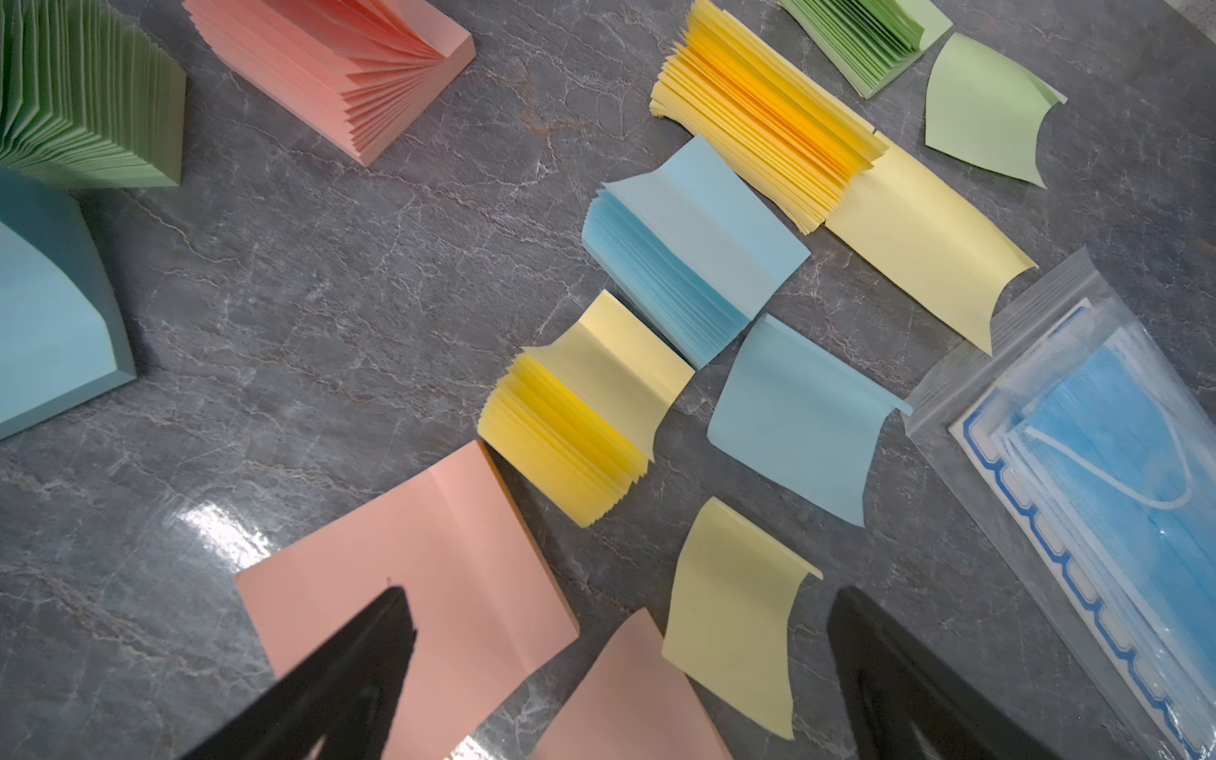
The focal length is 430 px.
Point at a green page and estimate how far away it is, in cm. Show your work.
Location: (988, 104)
Edge pixels: (928, 84), (1039, 127)
Span in pixels = √((1039 − 928)² + (127 − 84)²) = 119 px
Actual span ≈ 8.1 cm
Distance from the camera = focal length × actual span ÷ span in pixels = 430 × 8.1 ÷ 119 = 29.3 cm
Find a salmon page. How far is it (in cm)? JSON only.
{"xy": [624, 696], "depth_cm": 16.3}
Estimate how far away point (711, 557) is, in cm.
17.9
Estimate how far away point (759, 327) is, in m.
0.200
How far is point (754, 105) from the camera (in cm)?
20.6
